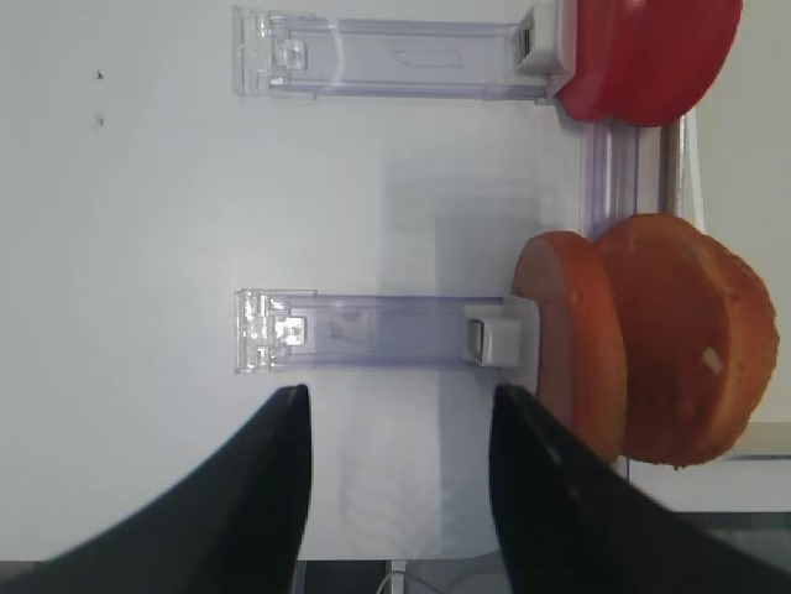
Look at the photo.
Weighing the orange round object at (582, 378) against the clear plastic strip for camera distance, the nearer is the orange round object.
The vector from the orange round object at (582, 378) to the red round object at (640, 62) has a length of 0.120 meters.
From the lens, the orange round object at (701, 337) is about 0.209 meters away.
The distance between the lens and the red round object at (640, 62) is 0.226 meters.
